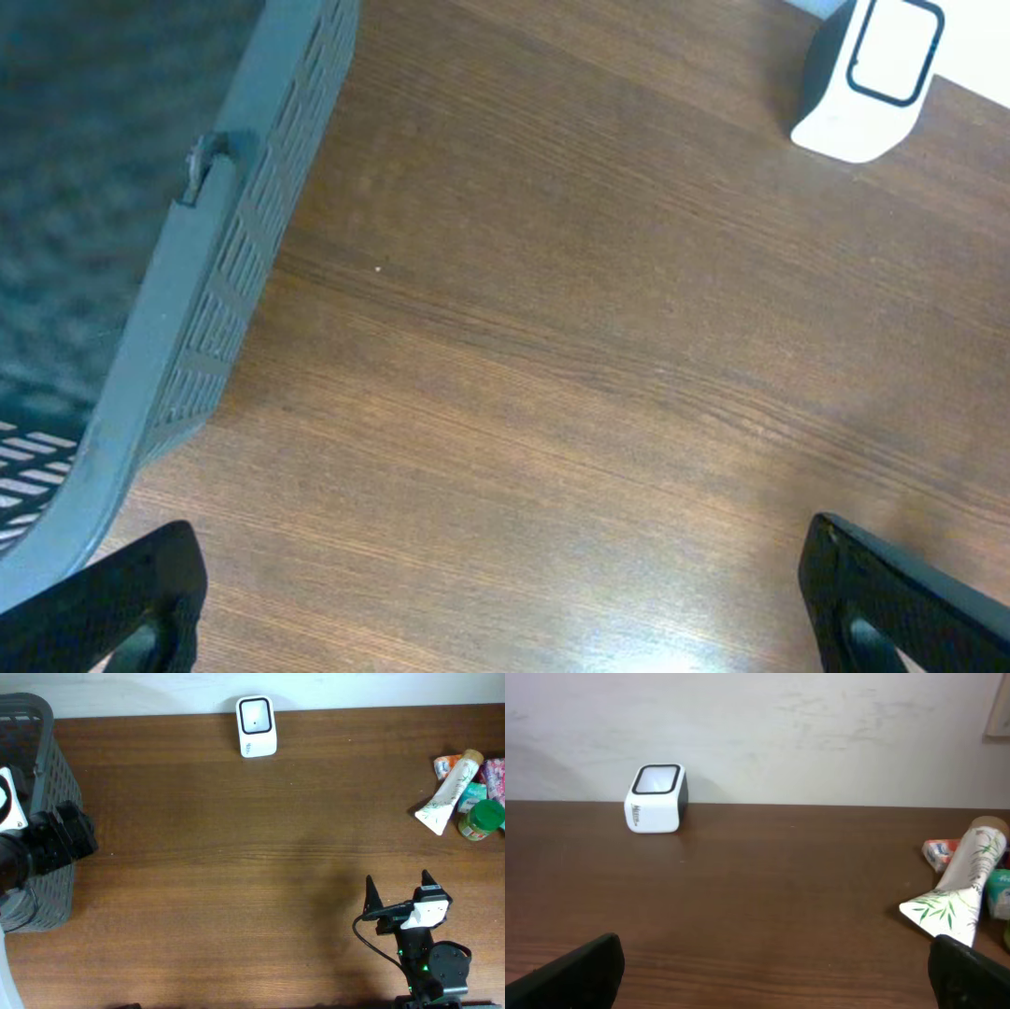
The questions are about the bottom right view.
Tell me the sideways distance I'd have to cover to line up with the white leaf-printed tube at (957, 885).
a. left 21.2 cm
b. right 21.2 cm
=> b. right 21.2 cm
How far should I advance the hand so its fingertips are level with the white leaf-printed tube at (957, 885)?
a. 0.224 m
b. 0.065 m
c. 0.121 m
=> a. 0.224 m
